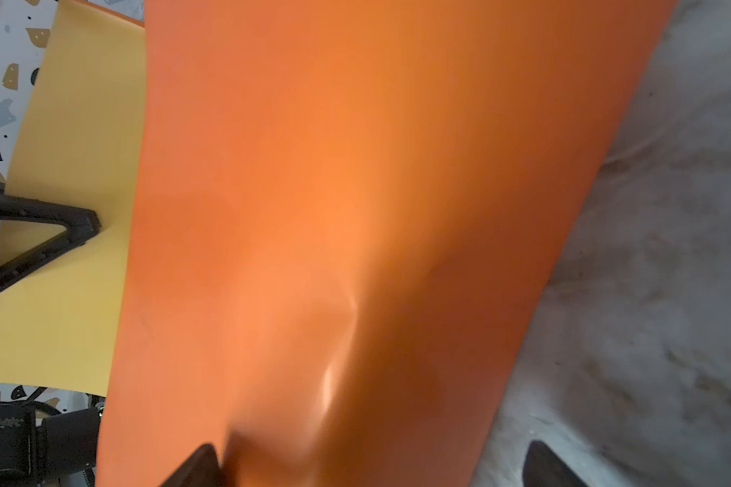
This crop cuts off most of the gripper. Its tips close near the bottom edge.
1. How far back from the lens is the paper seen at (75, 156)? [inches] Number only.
8.3
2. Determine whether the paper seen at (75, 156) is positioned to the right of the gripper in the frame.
no
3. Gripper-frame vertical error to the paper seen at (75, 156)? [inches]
1.6 up
